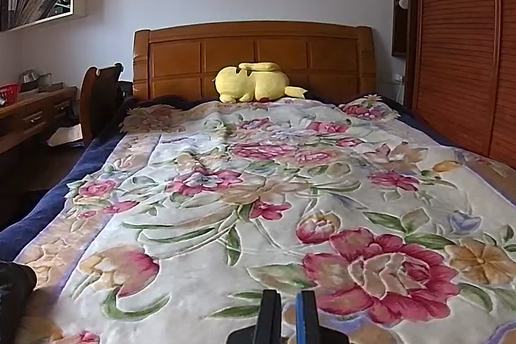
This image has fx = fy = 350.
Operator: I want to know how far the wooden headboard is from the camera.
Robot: I'd estimate 1.87 meters.
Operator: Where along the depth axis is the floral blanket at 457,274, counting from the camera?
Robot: Depth: 0.54 meters.
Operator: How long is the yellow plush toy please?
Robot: I'd put the yellow plush toy at 0.37 meters.
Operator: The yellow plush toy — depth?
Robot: 1.67 meters.
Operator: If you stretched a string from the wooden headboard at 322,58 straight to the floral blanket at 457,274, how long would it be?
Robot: My estimate is 1.67 meters.
